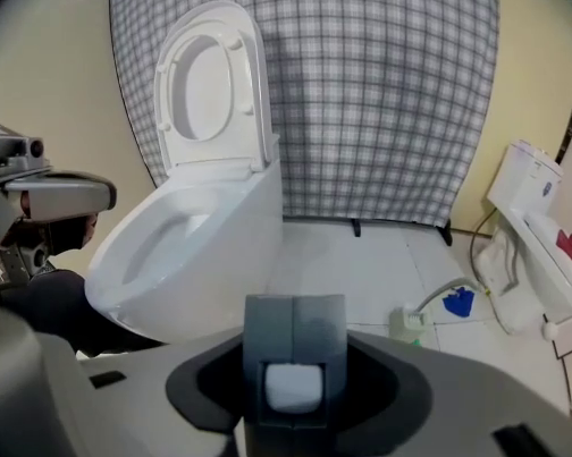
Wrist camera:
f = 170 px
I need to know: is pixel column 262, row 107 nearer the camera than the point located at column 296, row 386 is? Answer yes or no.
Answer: No.
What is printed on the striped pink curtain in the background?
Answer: The hanging fabric in the background isn't striped pink; it has a grey and white checked pattern.
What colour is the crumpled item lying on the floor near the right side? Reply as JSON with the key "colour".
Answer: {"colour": "blue"}
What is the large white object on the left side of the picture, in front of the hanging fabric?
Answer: A toilet
